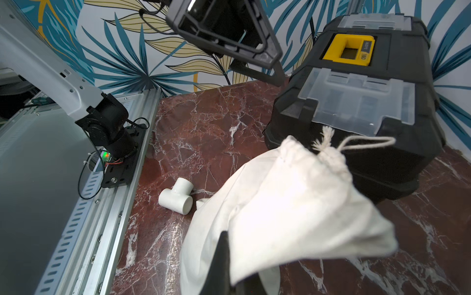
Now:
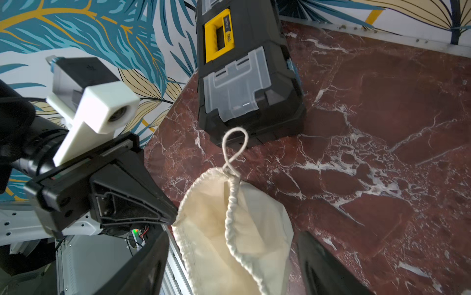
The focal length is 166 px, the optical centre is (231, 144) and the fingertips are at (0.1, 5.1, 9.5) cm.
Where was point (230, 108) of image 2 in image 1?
[337, 112]
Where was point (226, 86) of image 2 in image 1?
[342, 90]
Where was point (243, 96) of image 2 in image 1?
[361, 112]
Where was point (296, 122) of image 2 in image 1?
[396, 195]
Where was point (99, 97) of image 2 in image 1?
out of view
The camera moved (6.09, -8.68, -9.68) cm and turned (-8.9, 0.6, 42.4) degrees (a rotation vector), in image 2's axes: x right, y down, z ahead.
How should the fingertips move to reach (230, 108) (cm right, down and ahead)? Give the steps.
In image 1: (337, 112)
Lens distortion: small
With the camera's turn undone = (337, 112) rotated by (8.9, -0.6, -42.4) degrees = (281, 18)
Disparity in y = 18 - 108 = -90 px
Pixels from centre = 18 - 144 = -126 px
Depth = (focal length * move down - pixels from centre * move ahead) / disparity = (166 * (-8.68) - (-126) * (-9.68)) / (-90) = (-1440.88 - 1219.68) / (-90) = -2660.56 / (-90) = 29.6 cm
Right of the camera: about -0.1 cm
Down from the camera: about -6.1 cm
From the fingertips = (right, down, depth) - fingertips = (-0.1, -6.1, 29.6) - (0.1, 5.1, 9.5) = (-0.2, -11.2, 20.1) cm
Is that point where the fingertips would close? no
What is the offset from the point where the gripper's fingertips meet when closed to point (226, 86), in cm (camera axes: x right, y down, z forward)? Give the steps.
In image 1: (342, 90)
Lens distortion: small
With the camera's turn undone = (342, 90) rotated by (8.9, -0.6, -42.4) degrees = (270, -6)
Disparity in y = -6 - 86 = -92 px
Pixels from centre = -6 - 144 = -150 px
Depth = (focal length * move down - pixels from centre * move ahead) / disparity = (166 * (-8.68) - (-150) * (-9.68)) / (-92) = (-1440.88 - 1452) / (-92) = -2892.88 / (-92) = 31.4 cm
Right of the camera: about -0.9 cm
Down from the camera: about -10.3 cm
From the fingertips = (right, down, depth) - fingertips = (-0.9, -10.3, 31.4) - (0.1, 5.1, 9.5) = (-1.0, -15.4, 21.9) cm
Is that point where the fingertips would close? no
